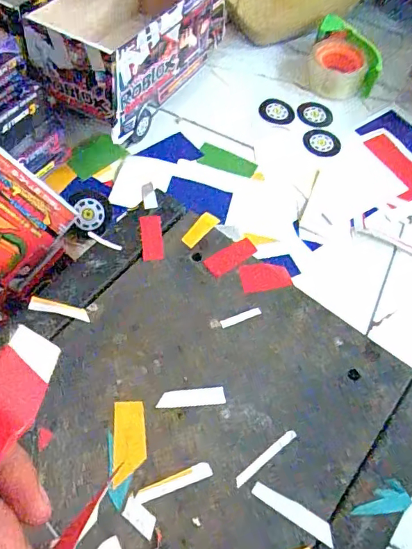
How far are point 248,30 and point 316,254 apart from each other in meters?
0.404

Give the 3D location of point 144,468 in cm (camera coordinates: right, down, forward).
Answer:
(-3.9, 11.9, 30.1)

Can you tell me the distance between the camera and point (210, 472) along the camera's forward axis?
0.303 meters

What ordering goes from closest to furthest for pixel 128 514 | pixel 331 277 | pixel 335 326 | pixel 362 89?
pixel 128 514, pixel 335 326, pixel 331 277, pixel 362 89

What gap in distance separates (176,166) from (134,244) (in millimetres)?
309

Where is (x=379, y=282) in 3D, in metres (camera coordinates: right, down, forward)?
(0.216, 0.009, 0.611)

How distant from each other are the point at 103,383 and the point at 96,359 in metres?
0.017

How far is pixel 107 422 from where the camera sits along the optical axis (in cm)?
31.0

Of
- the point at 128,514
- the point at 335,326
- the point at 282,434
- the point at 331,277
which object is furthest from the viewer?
the point at 331,277

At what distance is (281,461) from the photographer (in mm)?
310

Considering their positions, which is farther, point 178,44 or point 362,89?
point 362,89

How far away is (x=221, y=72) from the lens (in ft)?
2.480

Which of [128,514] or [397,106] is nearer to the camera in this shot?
[128,514]

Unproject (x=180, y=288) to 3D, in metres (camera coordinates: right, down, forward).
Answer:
(-0.019, 0.010, 0.360)

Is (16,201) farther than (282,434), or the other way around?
(16,201)

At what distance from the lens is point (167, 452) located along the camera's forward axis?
30.6 centimetres

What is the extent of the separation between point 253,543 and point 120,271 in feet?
0.643

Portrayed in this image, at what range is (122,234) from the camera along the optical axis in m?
0.378

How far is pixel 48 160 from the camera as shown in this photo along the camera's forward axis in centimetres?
59.6

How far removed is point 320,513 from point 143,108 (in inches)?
19.70

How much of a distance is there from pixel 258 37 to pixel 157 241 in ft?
1.817

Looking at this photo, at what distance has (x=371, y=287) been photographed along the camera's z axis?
606 mm

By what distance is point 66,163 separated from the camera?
629mm
